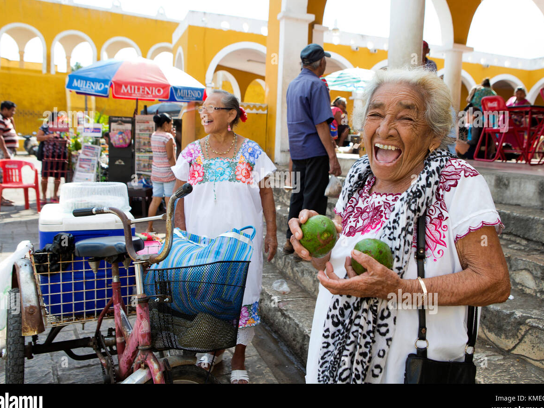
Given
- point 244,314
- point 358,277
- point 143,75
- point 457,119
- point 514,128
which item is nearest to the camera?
point 358,277

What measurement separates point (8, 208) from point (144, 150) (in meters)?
3.05

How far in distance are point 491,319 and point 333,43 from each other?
56.9 feet

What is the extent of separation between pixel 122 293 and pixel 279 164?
6392 mm

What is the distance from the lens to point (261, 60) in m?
19.5

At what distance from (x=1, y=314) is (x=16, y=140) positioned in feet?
24.7

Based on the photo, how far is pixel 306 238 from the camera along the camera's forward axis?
1.55 meters

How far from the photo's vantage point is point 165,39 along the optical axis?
1073 inches

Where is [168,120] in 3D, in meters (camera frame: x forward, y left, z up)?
(7.18, 1.69, 1.38)

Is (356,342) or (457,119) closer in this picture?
(356,342)

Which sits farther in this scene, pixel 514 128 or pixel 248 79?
pixel 248 79

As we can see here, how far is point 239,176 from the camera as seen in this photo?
2.93 m

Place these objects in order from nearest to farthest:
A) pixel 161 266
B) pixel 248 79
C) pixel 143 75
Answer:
pixel 161 266
pixel 143 75
pixel 248 79

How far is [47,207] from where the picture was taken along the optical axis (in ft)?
9.13

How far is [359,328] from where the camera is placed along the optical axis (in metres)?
1.46

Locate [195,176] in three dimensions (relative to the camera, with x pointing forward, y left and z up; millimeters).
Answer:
(2964, 523, 190)

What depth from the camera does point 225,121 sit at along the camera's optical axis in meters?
2.94

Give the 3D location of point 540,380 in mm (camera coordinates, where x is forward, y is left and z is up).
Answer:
(2281, -1411, -926)

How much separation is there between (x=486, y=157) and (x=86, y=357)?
730 cm

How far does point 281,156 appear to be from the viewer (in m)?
8.87

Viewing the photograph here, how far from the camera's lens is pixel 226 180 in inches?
115

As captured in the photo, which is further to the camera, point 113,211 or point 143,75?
point 143,75

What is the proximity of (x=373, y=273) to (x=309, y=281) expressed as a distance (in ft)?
9.25
